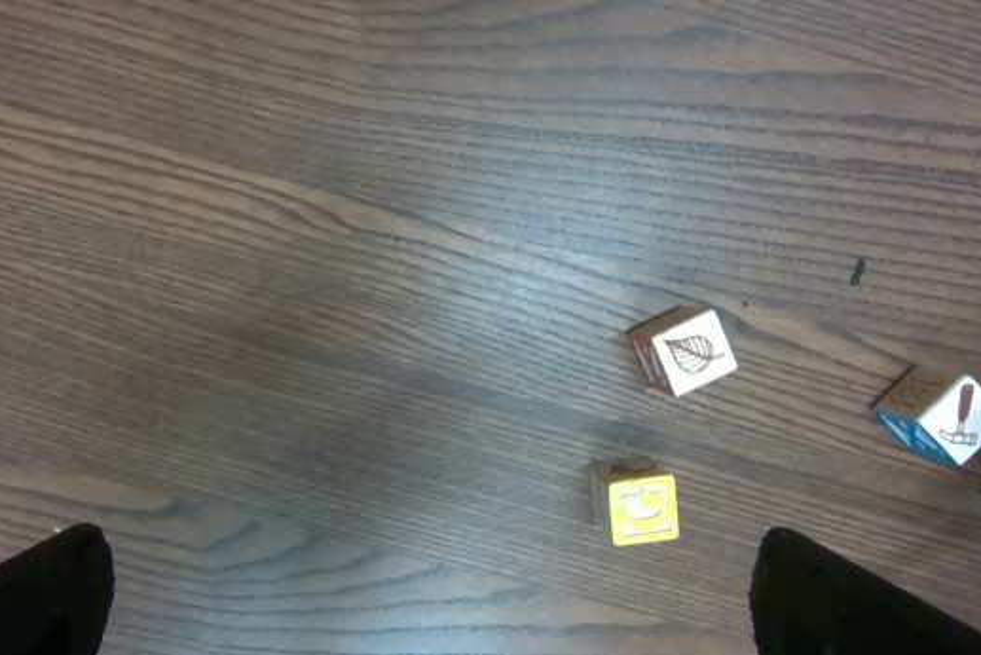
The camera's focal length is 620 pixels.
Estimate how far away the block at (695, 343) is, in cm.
26.1
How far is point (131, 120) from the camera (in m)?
0.28
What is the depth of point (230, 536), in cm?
30.1
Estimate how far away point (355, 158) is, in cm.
28.8
